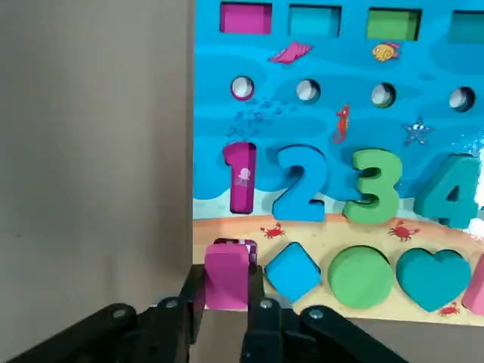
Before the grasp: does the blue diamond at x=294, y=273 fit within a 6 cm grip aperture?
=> yes
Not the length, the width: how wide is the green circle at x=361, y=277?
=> Maybe 3.8 cm.
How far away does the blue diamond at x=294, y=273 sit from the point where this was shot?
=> That's 17.0 cm.
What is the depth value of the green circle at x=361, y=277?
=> Roughly 16.9 cm.
